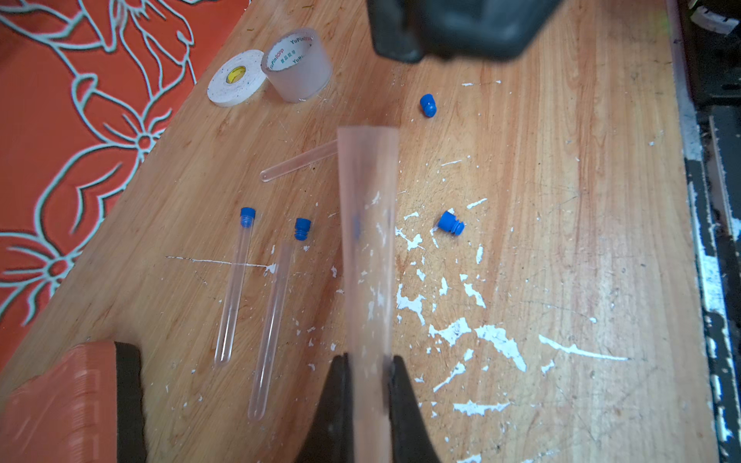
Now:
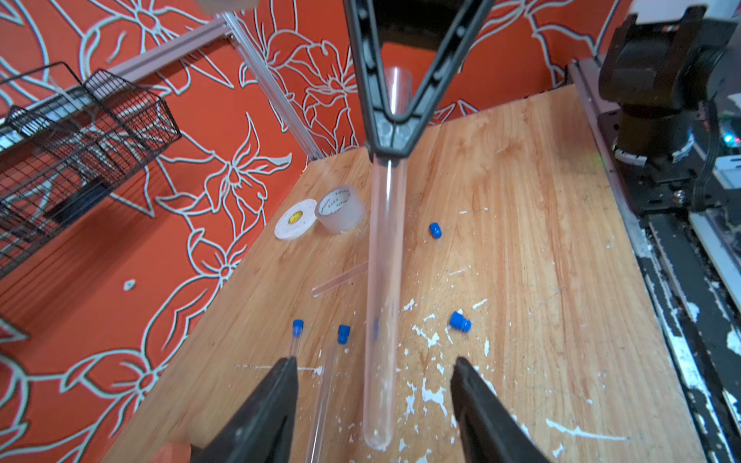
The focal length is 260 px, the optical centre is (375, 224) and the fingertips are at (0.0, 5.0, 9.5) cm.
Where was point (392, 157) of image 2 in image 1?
out of view
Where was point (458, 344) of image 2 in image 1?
[445, 249]
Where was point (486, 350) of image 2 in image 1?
[478, 258]
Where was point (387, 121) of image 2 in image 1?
out of view
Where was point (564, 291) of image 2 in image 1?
[584, 195]
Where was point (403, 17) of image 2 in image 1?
out of view
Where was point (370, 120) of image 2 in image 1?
out of view
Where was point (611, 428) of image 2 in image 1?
[612, 348]
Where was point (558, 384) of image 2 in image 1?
[559, 299]
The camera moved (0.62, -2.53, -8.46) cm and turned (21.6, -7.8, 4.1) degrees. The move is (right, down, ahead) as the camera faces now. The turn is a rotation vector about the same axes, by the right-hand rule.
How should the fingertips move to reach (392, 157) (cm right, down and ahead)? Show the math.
In image 1: out of view, so can't triangulate
Estimated depth ≈ 9.6 cm
Right of the camera ≈ 0.6 cm
Down from the camera ≈ -2.3 cm
From the fingertips = (right, down, depth) − fingertips = (0.6, -2.3, 9.6) − (0.0, 5.0, 9.5) = (0.6, -7.3, 0.1) cm
Would closing now pinch that exact spot? no
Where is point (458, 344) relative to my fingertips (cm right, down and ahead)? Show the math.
In image 1: (445, 249)
Lens distortion: small
With the camera's turn undone = (445, 249) rotated by (-21.6, 7.8, -4.1) degrees = (502, 354)
Disparity in x = 502 − 458 = 44 px
Pixels from centre = 502 − 375 = 127 px
Depth = (focal length × move right − pixels from centre × move ahead) / disparity = (260 × 0.62 − 127 × (-8.46)) / 44 = (161.2 − (-1074.42)) / 44 = 1235.62 / 44 = 28.1 cm
Right of the camera ≈ 9.0 cm
Down from the camera ≈ 12.1 cm
From the fingertips = (right, down, depth) − fingertips = (9.0, 12.1, 28.1) − (0.0, 5.0, 9.5) = (9.0, 7.1, 18.6) cm
Would closing now pinch that exact spot? no
